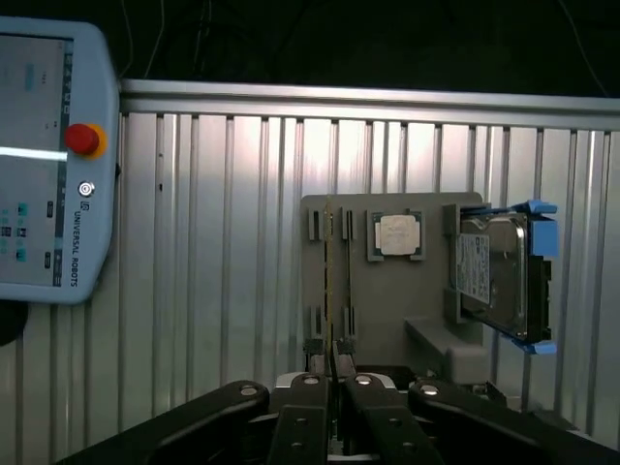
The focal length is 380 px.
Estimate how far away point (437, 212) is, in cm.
43.3
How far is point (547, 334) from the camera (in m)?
0.290
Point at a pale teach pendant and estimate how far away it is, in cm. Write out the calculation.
Location: (49, 165)
Endpoints: (60, 20), (60, 303)
Apparent size = 303 - 20 = 283 px
Physical size ~ 29.6 cm
Distance = focal length * physical size / apparent size = 380 * 29.6 / 283 = 39.7 cm
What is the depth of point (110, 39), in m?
1.261
